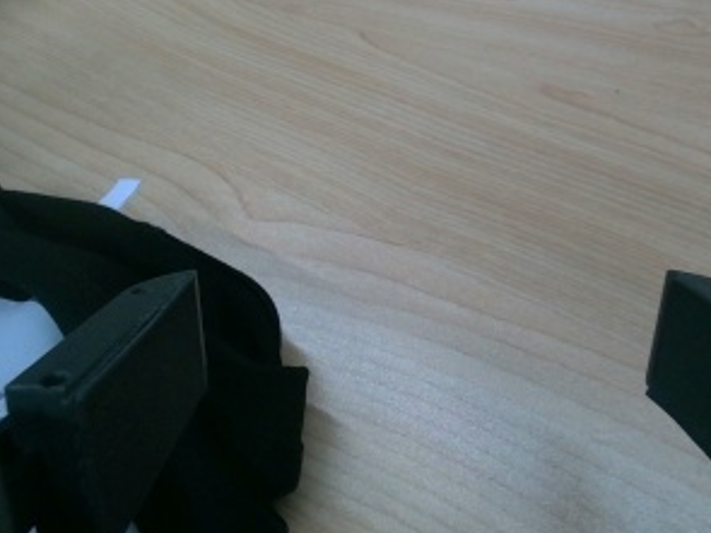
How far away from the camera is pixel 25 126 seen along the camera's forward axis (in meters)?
0.253

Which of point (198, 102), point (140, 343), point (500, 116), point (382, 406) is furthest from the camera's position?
point (198, 102)

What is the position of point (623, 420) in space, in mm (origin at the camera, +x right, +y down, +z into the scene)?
(74, 42, 140)

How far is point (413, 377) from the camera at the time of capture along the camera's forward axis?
0.517 feet

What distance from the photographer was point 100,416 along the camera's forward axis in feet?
0.213

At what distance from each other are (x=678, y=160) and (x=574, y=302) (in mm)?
70

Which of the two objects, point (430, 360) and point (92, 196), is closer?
point (430, 360)

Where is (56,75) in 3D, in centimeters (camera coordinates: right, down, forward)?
(-15.2, -9.7, 27.1)

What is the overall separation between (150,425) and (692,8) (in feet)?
0.861

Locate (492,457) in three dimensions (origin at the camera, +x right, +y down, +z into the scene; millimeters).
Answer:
(38, 52, 143)

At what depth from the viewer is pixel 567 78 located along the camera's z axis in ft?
0.685

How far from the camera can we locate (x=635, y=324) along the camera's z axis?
15.3cm

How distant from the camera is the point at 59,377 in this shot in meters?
0.064

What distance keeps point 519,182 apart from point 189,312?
0.448 ft

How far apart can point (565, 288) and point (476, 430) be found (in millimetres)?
53

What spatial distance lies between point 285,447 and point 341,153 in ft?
0.377

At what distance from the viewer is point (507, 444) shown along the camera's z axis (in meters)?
0.143

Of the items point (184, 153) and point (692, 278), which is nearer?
point (692, 278)

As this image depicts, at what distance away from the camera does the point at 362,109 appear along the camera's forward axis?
219 millimetres

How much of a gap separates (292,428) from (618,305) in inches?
4.10

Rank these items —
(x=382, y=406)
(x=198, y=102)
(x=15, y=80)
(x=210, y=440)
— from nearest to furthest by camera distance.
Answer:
1. (x=210, y=440)
2. (x=382, y=406)
3. (x=198, y=102)
4. (x=15, y=80)

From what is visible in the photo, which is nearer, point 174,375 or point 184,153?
point 174,375

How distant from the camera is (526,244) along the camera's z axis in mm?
173
